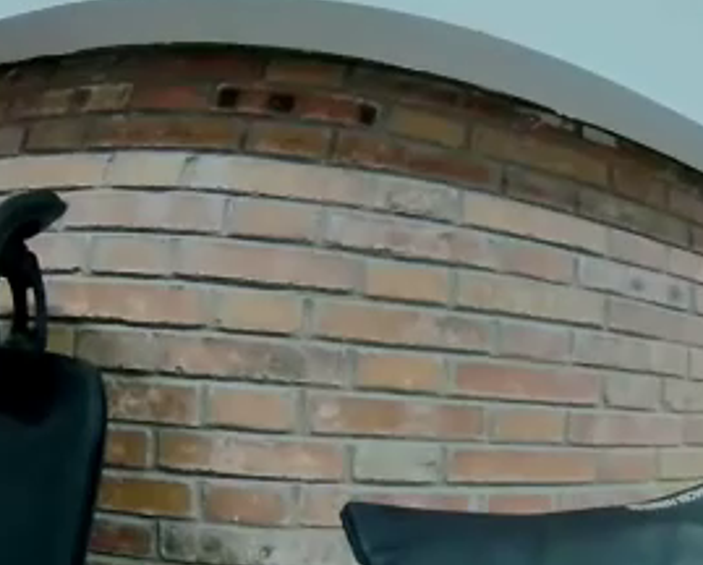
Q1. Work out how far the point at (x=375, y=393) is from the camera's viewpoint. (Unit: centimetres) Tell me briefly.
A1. From where the picture was taken, the point at (x=375, y=393) is about 48.0 centimetres away.

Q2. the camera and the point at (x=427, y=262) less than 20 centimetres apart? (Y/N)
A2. N

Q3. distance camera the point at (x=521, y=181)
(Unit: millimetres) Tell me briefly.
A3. The point at (x=521, y=181) appears at a camera distance of 550 millimetres.

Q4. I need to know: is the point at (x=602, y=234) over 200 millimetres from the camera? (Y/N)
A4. Y

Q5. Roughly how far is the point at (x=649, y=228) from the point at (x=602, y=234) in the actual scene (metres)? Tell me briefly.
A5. The point at (x=649, y=228) and the point at (x=602, y=234) are 0.103 metres apart.

